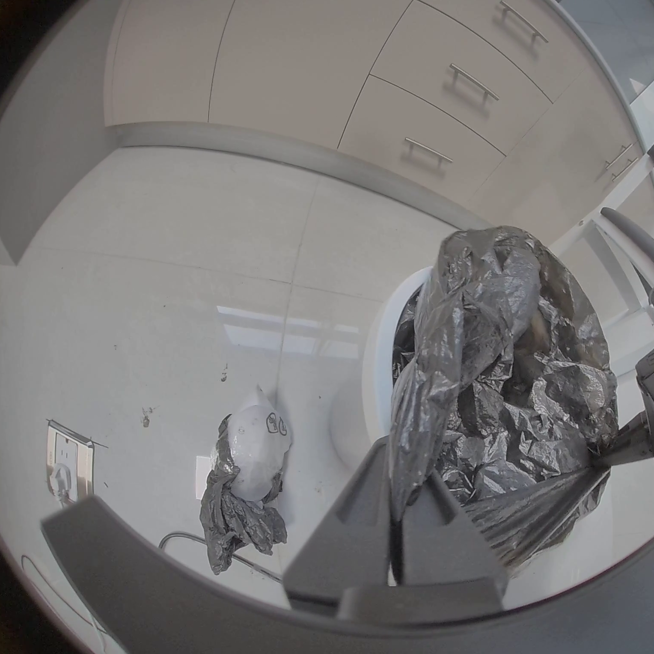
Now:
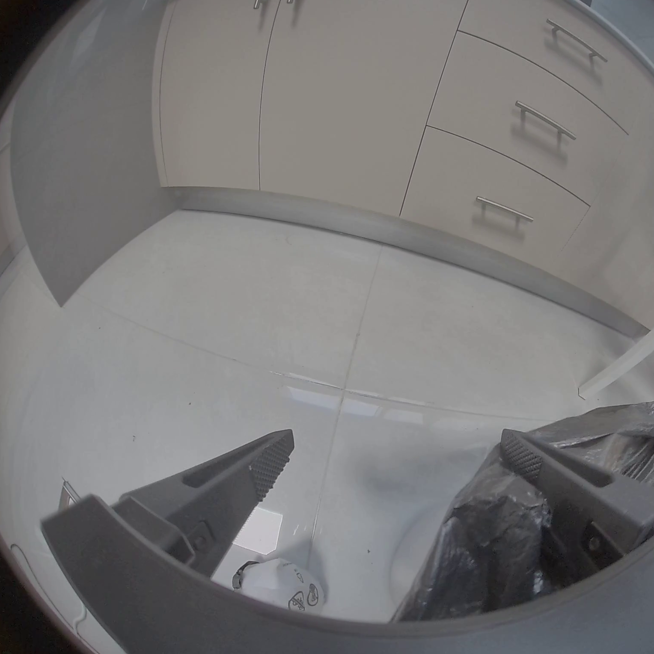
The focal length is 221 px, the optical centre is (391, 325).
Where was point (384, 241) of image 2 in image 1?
[321, 171]
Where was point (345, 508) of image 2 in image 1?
[299, 365]
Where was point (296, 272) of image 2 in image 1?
[244, 196]
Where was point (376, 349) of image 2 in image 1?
[315, 255]
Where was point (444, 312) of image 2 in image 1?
[371, 231]
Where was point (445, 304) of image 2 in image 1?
[372, 225]
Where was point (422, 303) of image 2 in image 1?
[353, 223]
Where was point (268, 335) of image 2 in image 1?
[226, 246]
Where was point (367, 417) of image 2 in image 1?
[311, 302]
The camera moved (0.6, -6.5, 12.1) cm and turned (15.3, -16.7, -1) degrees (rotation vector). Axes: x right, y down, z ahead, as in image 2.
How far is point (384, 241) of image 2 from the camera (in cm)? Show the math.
Match in image 1: (321, 171)
Lens distortion: too large to triangulate
Depth: about 63.5 cm
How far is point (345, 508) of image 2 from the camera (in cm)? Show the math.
Match in image 1: (299, 365)
Lens distortion: too large to triangulate
Depth: about 21.2 cm
